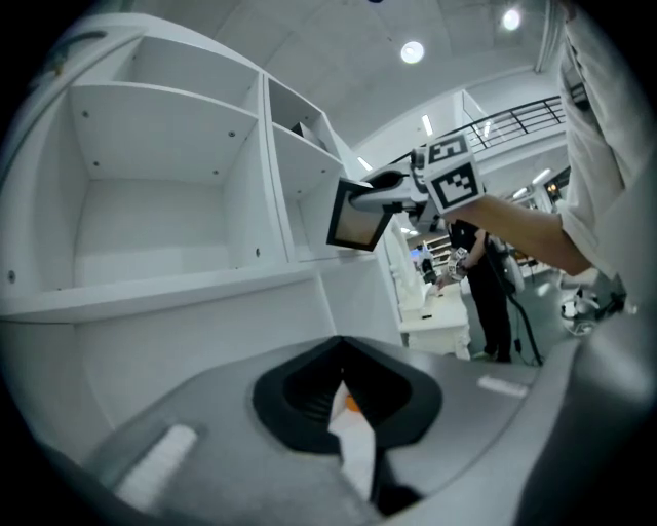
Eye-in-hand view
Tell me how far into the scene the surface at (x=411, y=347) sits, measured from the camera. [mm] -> 968 mm or so.
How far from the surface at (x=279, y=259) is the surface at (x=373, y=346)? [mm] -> Around 159 mm, point to point.
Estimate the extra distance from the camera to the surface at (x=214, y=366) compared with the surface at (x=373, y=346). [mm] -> Something like 172 mm.
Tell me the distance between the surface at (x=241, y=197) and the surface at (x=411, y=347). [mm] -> Roughly 1257 mm.
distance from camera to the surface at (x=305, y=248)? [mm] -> Its depth is about 567 mm.
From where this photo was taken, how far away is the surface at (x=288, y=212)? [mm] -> The camera is 550 mm from the surface at (x=288, y=212).
